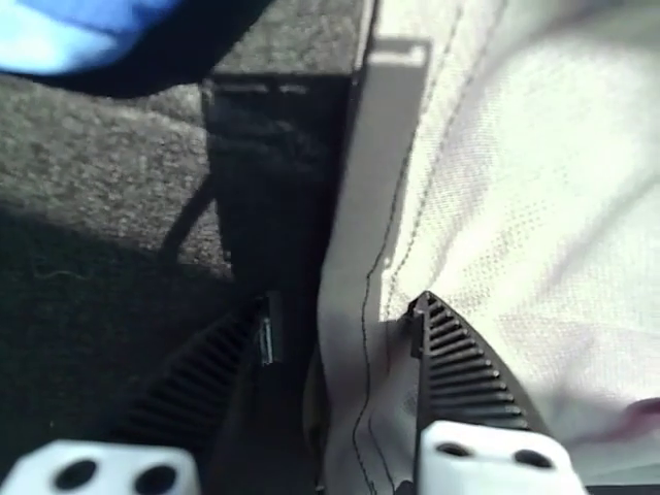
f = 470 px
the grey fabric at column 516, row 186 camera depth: 11.9 cm
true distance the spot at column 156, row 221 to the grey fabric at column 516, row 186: 9.2 cm
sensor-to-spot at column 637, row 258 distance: 12.9 cm
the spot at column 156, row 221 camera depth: 12.0 cm
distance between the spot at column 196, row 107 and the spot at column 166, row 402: 6.2 cm
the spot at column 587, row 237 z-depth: 12.7 cm
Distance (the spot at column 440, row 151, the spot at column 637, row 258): 6.7 cm
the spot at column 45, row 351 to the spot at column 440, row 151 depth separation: 2.8 cm
